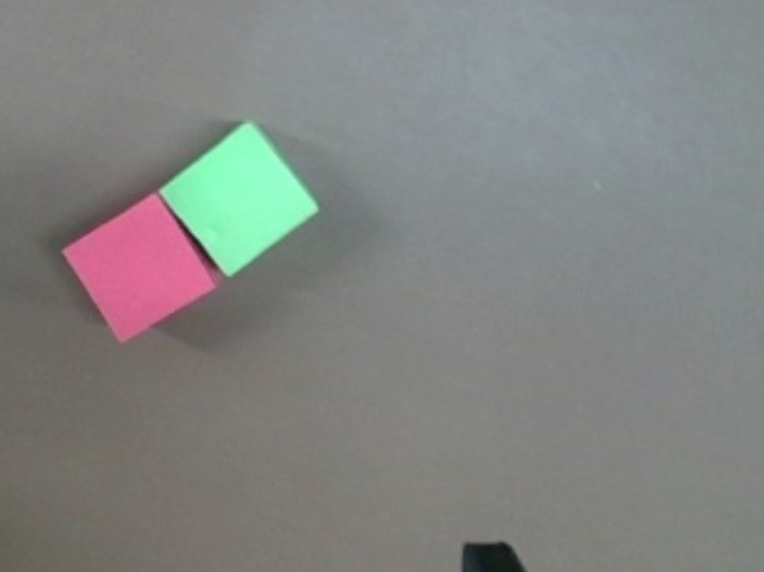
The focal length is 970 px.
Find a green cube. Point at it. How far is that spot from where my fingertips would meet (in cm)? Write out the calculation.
Where the fingertips would meet: at (181, 558), depth ≈ 16.4 cm
Green cube: at (242, 202), depth ≈ 49.6 cm
Forward = object depth − fingertip depth = 49.6 − 16.4 = 33.2 cm
Right of the fingertips ≈ 1.0 cm
Down from the fingertips ≈ -6.2 cm
Total distance = √(forward² + right² + down²) = √(33.2² + 1.0² + (-6.2)²) = 33.8 cm
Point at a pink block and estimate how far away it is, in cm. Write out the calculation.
Position in the image: (135, 264)
Edge pixels: (111, 218), (171, 313)
Span in pixels = √((171 − 111)² + (313 − 218)²) = 112 px
Real span ≈ 5.8 cm
Distance from the camera = focal length × real span / span in pixels = 970 × 5.8 / 112 = 50.2 cm
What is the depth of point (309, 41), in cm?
54.5
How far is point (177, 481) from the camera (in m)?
0.578
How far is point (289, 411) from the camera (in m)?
0.569
